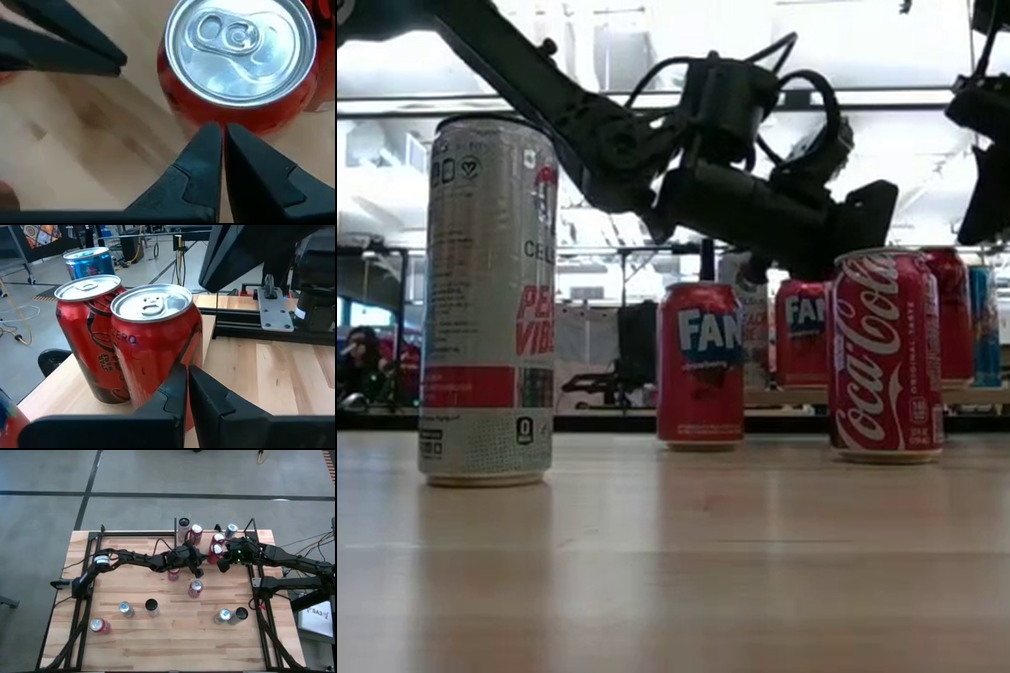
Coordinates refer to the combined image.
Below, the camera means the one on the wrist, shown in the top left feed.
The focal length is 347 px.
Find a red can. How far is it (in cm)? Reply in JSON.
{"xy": [242, 42], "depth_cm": 12.4}
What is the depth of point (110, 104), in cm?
29.5
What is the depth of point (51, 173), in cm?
27.6
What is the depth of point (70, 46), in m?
0.139
